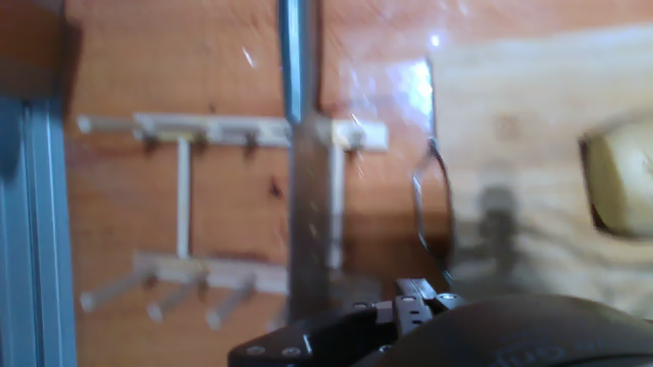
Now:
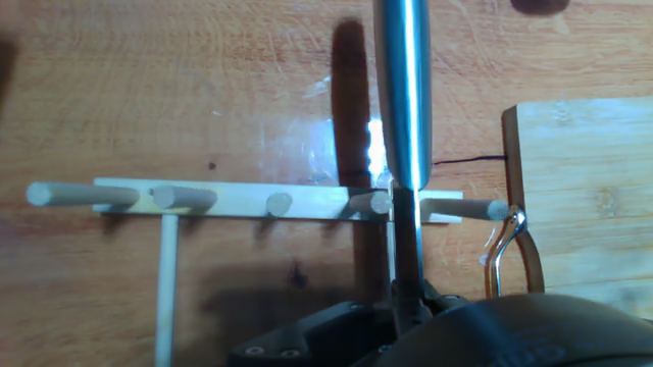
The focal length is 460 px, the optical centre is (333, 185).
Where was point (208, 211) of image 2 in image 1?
[209, 140]
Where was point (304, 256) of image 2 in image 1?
[279, 173]
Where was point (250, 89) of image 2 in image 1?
[235, 48]
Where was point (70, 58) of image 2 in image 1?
[113, 33]
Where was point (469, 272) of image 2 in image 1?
[400, 183]
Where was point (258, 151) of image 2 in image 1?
[242, 95]
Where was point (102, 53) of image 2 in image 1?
[133, 28]
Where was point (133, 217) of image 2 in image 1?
[160, 143]
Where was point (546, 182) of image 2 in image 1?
[455, 113]
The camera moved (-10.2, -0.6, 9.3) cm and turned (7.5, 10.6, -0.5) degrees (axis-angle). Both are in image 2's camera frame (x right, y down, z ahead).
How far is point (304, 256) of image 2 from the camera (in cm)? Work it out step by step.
Same point in image 1: (279, 173)
Lens distortion: small
Corrected for the turn = (279, 173) rotated by (-7.5, -10.6, 0.5) degrees = (189, 233)
Shift in x = 189 - 304 = -115 px
Pixels from centre = 189 - 333 = -144 px
Depth = (focal length * move right - pixels from centre * move ahead) / shift = (460 * (-10.2) - (-144) * 9.3) / (-115) = (-4692 - (-1339.2)) / (-115) = -3352.8 / (-115) = 29.2 cm
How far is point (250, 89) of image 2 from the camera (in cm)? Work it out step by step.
Same point in image 1: (235, 48)
Lens distortion: small
Corrected for the turn = (235, 48) rotated by (-7.5, -10.6, 0.5) degrees = (147, 104)
Shift in x = 147 - 250 = -103 px
Pixels from centre = 147 - 333 = -186 px
Depth = (focal length * move right - pixels from centre * move ahead) / shift = (460 * (-10.2) - (-186) * 9.3) / (-103) = (-4692 - (-1729.8)) / (-103) = -2962.2 / (-103) = 28.8 cm
